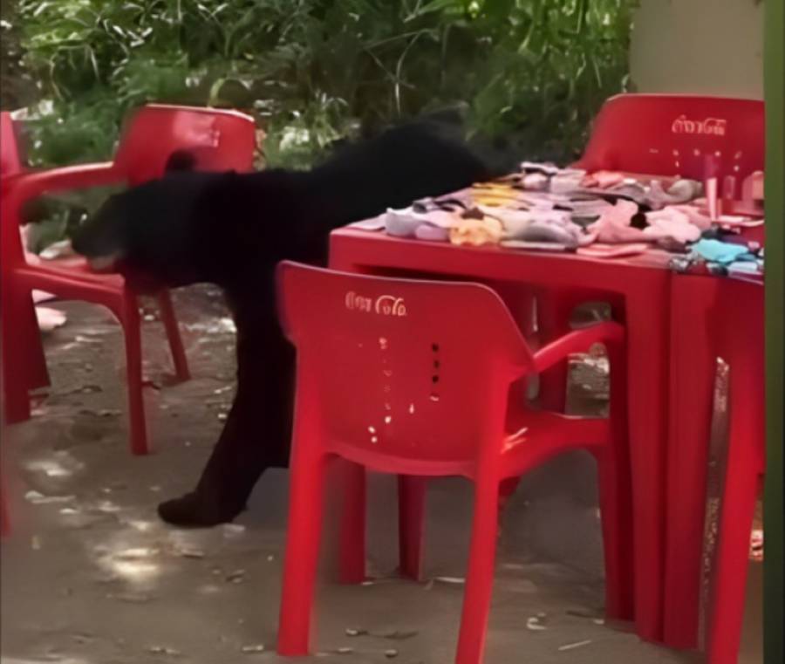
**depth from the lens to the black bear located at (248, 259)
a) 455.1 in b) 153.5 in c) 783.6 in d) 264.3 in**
b

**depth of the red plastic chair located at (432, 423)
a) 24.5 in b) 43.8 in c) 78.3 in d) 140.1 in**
d

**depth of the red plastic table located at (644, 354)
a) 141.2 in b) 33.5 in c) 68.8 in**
a

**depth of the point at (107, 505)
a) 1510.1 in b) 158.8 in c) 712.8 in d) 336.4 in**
b

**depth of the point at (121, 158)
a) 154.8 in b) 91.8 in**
a

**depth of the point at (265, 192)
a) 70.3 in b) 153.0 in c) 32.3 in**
b

